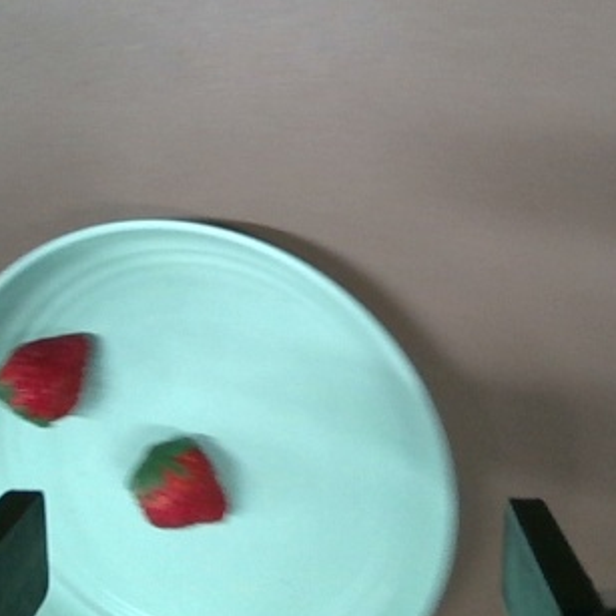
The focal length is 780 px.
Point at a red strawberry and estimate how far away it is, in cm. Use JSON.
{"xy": [179, 490], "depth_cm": 27.5}
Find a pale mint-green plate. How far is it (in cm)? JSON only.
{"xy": [271, 610], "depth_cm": 30.4}
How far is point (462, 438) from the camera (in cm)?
28.0
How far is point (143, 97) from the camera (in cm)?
27.9
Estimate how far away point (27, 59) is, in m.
0.28
